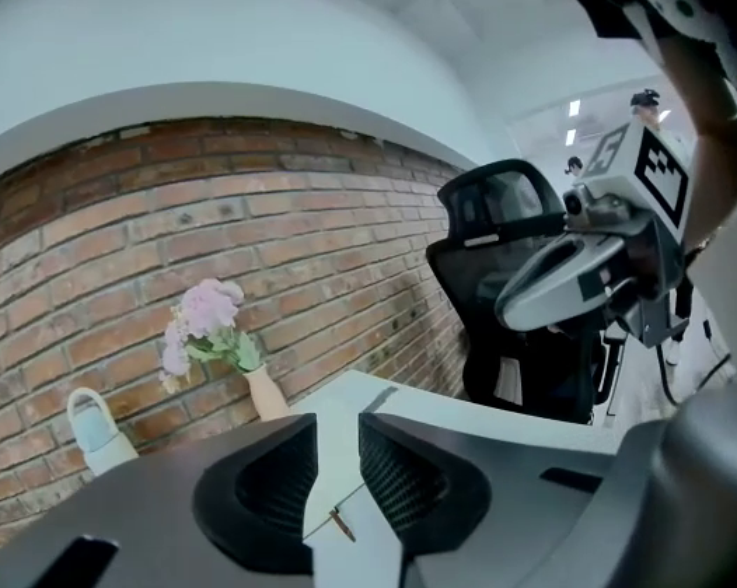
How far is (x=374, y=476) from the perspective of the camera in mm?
80

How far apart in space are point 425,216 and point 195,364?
93.6 centimetres

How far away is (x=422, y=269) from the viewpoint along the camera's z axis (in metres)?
0.823

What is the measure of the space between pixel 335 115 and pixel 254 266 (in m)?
0.468

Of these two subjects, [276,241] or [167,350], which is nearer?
[167,350]

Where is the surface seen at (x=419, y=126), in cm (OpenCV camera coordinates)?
(20.6, -63.6, 69.5)

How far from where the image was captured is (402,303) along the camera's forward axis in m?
0.716

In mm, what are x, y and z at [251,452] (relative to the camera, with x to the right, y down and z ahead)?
(-41, 58, 57)

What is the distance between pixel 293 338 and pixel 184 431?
0.983 ft

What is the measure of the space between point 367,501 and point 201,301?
0.339 m

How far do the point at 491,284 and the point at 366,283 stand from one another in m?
0.354

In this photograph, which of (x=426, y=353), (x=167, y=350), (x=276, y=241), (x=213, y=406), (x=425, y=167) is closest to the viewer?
(x=167, y=350)

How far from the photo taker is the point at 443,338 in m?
0.893

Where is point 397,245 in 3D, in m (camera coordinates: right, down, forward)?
(0.100, -0.168, 0.729)

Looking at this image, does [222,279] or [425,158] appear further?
[425,158]

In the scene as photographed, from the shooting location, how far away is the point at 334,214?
1.835 feet

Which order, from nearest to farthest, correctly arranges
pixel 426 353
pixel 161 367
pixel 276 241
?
pixel 161 367, pixel 276 241, pixel 426 353

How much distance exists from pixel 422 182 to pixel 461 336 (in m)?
0.764

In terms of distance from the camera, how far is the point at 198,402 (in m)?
0.291

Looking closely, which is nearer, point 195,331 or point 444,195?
point 195,331

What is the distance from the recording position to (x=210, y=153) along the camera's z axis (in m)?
0.346

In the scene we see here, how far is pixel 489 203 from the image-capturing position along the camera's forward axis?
0.467 metres

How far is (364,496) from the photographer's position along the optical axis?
0.608 feet
